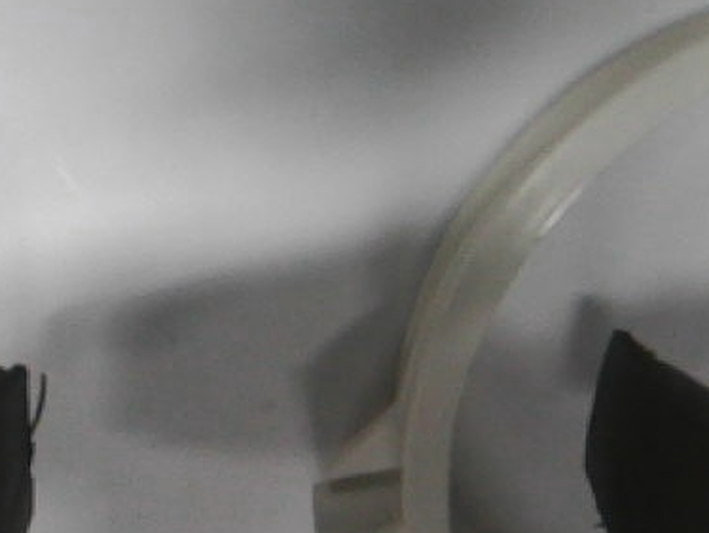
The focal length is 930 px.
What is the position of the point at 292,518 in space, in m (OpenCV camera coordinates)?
(-0.009, 0.038, 0.144)

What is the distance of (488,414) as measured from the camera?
139 millimetres

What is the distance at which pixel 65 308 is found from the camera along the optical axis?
136 mm

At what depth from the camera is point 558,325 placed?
139 millimetres

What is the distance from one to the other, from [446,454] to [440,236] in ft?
0.102

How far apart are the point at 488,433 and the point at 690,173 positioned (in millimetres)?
47

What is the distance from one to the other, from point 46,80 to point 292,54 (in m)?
0.035

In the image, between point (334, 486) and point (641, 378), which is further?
point (334, 486)

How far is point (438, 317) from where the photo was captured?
0.121 meters

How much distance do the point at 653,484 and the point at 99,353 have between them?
7.8cm

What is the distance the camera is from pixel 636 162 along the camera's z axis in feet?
0.438

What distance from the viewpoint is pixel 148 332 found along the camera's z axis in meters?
0.137

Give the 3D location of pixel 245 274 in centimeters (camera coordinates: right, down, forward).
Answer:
(-1.6, 0.1, 13.5)

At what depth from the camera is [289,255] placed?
0.135 meters

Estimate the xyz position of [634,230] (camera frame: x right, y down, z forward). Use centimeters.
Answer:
(4.0, -0.5, 13.6)

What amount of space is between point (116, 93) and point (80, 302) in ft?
0.102

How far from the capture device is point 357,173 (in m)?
0.132

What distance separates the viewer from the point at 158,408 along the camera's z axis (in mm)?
140

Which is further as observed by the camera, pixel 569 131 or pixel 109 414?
pixel 109 414

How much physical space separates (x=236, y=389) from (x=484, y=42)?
0.062m
